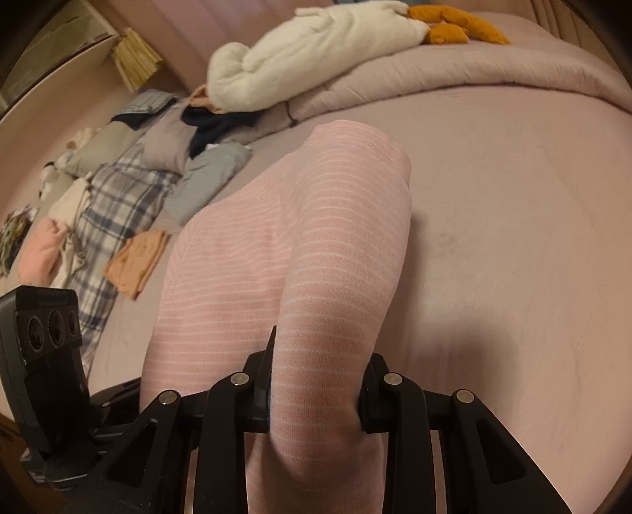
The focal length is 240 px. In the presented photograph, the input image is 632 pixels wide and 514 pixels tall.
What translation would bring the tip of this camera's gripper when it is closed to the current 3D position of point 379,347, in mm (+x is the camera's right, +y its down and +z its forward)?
(46, 18, 39)

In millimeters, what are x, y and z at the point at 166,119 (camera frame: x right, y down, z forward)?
(-551, -569, 646)

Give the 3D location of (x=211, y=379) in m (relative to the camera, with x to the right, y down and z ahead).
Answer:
(-0.054, 0.055, 0.111)

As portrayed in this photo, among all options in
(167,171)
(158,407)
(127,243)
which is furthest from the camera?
(167,171)

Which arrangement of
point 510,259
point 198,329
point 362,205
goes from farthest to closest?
point 510,259
point 198,329
point 362,205

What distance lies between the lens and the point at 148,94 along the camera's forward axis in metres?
0.846

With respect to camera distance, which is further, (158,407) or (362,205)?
(362,205)

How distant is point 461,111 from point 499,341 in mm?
338

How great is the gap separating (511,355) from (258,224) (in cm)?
19.0

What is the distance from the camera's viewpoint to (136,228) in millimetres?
591

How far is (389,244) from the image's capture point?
0.098 meters

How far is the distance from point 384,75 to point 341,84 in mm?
93

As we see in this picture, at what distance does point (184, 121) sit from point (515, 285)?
2.464 ft

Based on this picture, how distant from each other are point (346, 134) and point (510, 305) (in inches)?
6.26

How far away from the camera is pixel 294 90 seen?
0.404m

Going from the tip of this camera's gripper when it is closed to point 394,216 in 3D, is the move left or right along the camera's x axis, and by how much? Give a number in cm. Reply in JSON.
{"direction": "right", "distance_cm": 3.5}

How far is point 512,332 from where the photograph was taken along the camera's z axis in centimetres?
12.3

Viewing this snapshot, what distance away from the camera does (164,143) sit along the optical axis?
62.5cm

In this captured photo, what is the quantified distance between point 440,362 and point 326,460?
11.1 centimetres

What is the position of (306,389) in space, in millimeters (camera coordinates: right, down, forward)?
(-3, 37, 71)

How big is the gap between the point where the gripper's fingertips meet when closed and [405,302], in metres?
0.083

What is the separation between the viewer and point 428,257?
0.184 metres

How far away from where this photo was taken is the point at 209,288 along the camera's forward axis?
0.132 metres

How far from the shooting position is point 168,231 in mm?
525

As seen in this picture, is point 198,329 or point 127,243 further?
point 127,243

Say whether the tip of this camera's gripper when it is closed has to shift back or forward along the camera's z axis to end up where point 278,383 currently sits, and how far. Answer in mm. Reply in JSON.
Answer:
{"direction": "back", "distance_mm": 56}
